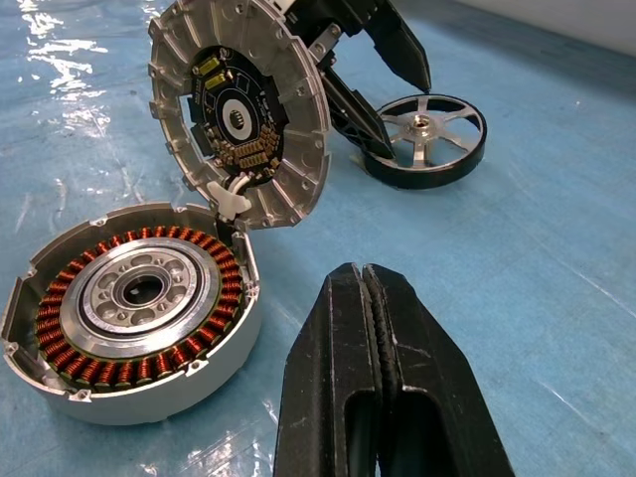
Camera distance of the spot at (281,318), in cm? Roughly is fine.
18 cm

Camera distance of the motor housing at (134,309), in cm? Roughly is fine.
14 cm

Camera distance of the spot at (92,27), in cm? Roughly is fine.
46 cm

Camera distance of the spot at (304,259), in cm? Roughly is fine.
21 cm

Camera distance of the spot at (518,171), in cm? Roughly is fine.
29 cm

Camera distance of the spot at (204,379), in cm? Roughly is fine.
13 cm

